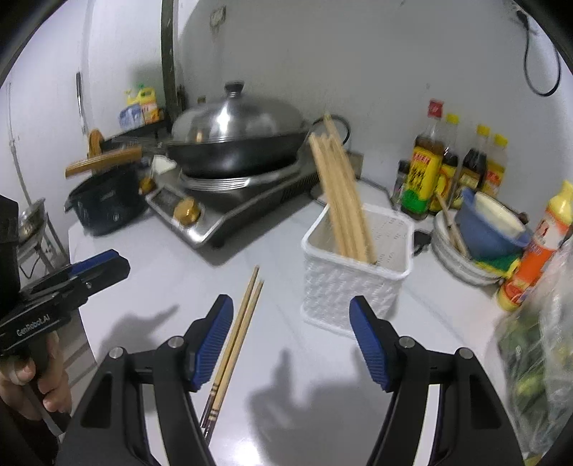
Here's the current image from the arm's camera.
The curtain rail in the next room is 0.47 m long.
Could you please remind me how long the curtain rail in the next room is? 0.47 m
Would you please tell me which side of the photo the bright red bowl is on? The bowl is blue, on the right.
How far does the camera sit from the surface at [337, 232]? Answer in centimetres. 23.4cm
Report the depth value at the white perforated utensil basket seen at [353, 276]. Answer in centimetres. 17.9cm
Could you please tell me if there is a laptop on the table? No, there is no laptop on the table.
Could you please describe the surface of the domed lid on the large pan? The lid has a smooth, shiny surface that reflects the light.
